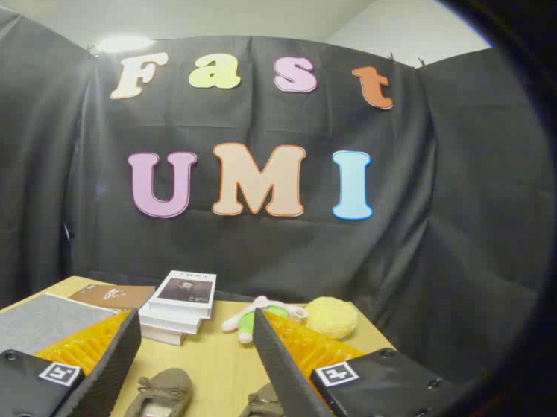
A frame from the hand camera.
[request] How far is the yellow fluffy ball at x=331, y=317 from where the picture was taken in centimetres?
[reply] 59.8
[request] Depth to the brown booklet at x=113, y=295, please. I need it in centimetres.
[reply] 57.0
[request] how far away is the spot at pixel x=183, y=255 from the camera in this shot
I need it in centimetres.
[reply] 95.3
